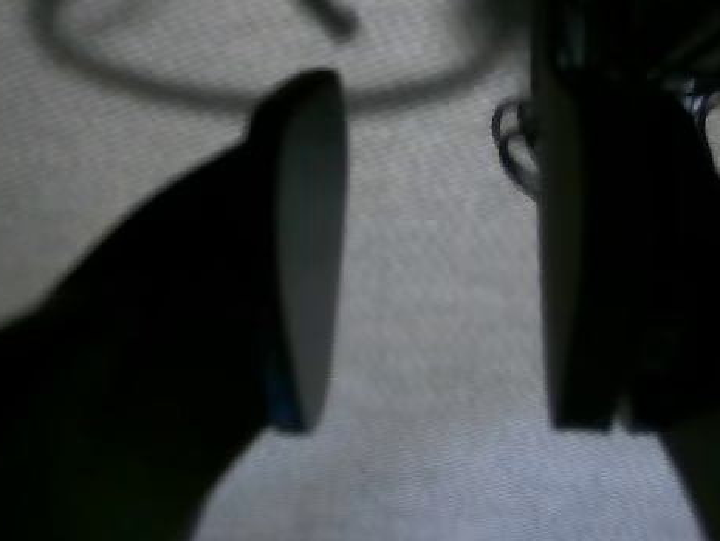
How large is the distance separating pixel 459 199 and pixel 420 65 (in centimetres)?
12.6

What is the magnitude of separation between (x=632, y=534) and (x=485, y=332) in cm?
32.0

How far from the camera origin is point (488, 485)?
36.31 inches

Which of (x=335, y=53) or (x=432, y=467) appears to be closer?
(x=335, y=53)

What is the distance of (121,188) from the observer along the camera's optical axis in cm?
77.3

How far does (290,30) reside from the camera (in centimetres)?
66.4

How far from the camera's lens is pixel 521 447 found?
88.2cm

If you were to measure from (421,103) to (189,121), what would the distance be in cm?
19.8

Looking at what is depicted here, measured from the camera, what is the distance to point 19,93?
2.413ft

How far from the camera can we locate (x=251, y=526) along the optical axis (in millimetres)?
1012

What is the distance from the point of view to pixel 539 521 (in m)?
0.941

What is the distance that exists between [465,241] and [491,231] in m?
0.025

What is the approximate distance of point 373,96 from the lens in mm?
686

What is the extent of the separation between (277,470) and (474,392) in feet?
0.800

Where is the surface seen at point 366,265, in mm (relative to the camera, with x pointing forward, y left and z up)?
(782, -8, 5)

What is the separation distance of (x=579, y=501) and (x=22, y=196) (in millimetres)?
637

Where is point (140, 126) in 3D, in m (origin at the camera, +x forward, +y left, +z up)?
(0.735, 0.183, 0.124)

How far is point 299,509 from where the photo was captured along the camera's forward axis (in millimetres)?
983

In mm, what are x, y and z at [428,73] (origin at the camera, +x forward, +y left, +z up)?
(667, -56, 159)
